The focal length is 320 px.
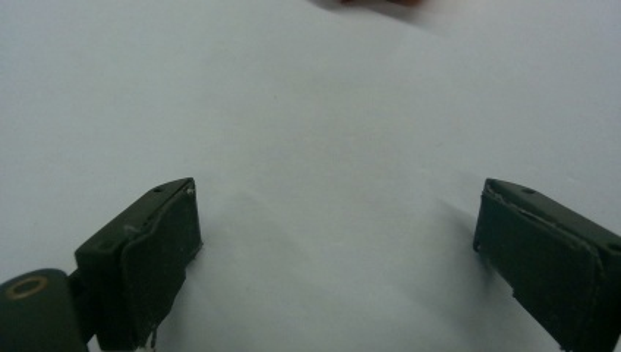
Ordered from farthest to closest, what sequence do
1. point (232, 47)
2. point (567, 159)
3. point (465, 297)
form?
point (232, 47)
point (567, 159)
point (465, 297)

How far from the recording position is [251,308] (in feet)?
0.32

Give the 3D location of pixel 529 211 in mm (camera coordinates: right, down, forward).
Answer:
(51, 8, 73)

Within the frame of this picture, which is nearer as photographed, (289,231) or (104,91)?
(289,231)

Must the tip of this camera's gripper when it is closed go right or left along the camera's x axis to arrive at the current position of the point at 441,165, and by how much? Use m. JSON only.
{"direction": "right", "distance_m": 0.042}

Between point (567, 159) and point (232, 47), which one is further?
point (232, 47)

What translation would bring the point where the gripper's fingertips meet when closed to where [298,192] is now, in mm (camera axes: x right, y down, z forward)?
(-13, 0, 4)

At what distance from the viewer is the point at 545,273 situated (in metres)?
0.07

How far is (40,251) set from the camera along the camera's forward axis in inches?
4.11

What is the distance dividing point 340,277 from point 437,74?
0.10 m

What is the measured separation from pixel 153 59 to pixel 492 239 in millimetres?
151

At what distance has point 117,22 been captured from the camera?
0.507ft

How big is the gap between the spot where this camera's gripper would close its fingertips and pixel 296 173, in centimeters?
1.7

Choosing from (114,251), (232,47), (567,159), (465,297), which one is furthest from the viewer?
(232,47)

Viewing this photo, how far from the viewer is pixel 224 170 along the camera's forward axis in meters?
0.12

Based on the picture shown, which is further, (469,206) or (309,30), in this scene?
(309,30)

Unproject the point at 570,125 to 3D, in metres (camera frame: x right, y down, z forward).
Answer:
(0.110, -0.021, 0.133)

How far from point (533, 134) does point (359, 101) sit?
0.240 feet

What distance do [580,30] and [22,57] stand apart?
0.27 meters

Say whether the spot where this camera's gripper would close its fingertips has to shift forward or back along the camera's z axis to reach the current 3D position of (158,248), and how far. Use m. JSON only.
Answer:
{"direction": "back", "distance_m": 0.042}

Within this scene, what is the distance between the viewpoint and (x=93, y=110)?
0.13 meters

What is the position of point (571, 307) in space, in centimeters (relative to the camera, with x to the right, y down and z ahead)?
(5.1, 2.5, 6.1)

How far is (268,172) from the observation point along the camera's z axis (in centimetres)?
12.0

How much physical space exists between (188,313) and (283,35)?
12.5 cm

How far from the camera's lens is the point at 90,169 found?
0.389ft

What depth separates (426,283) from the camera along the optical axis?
4.04 inches
